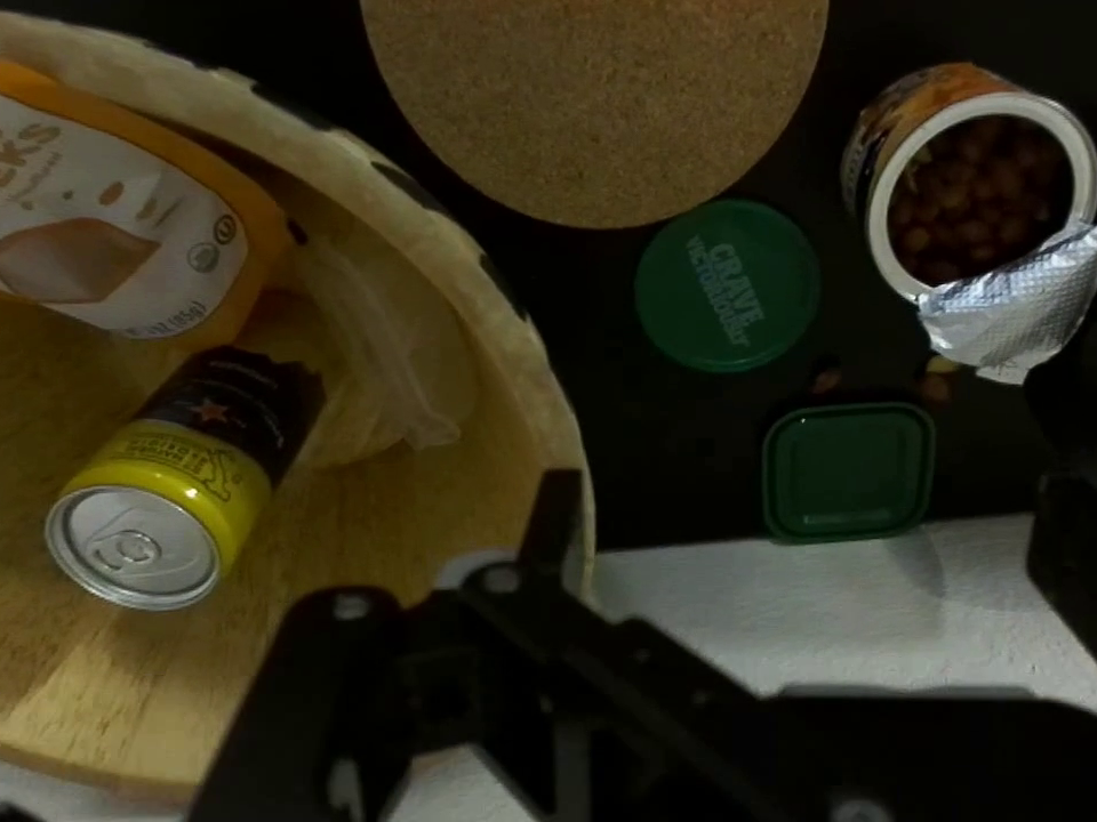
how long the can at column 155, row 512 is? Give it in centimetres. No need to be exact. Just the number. 10
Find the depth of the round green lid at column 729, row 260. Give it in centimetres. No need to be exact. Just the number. 39
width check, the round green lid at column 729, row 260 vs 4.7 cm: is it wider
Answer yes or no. yes
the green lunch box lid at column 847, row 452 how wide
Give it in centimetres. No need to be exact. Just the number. 9
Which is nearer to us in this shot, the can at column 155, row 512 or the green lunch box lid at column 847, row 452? can
